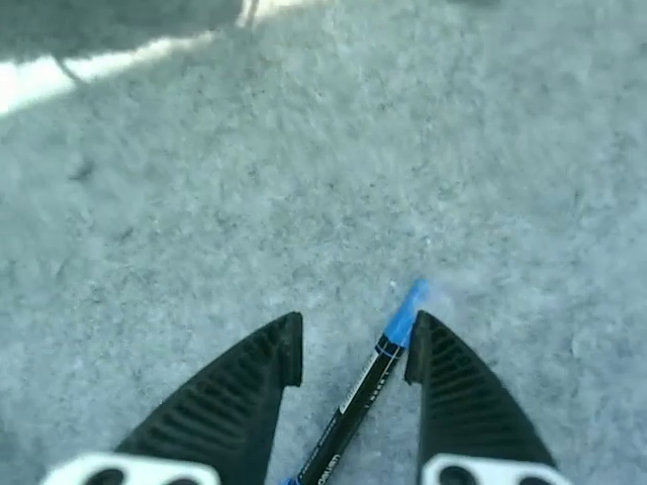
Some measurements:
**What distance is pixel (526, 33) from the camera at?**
It's 152 mm away.

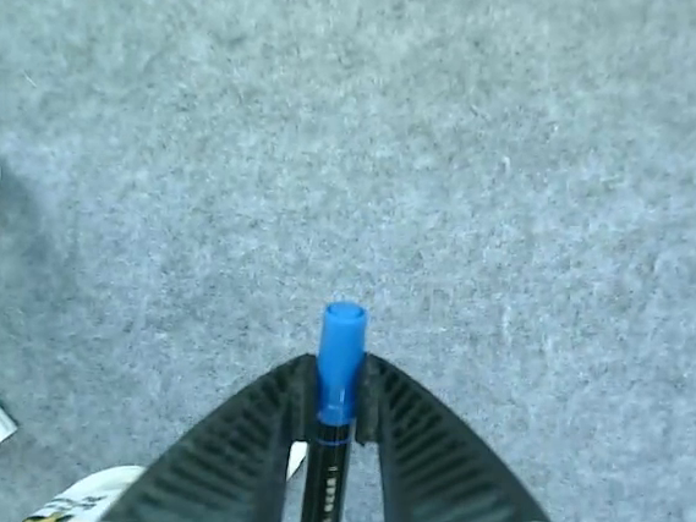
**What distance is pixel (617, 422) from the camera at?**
It's 219 mm away.

